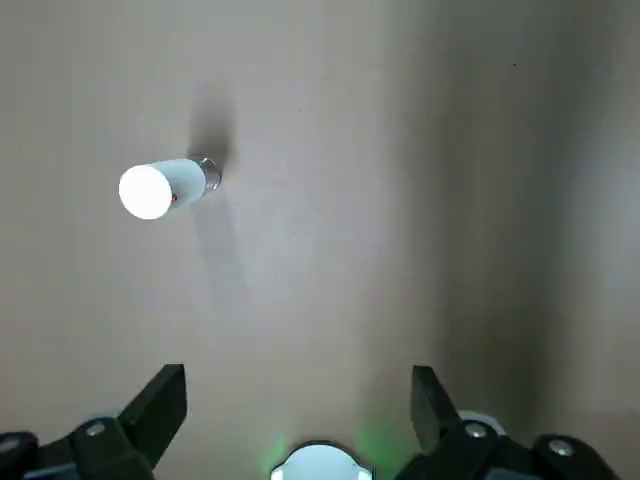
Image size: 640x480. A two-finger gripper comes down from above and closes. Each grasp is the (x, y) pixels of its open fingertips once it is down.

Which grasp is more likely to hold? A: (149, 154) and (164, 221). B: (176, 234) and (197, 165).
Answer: A

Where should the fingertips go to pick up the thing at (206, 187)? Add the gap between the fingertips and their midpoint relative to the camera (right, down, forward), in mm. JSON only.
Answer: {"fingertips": [[144, 155], [171, 220]], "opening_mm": 79, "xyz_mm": [-188, -65, 444]}

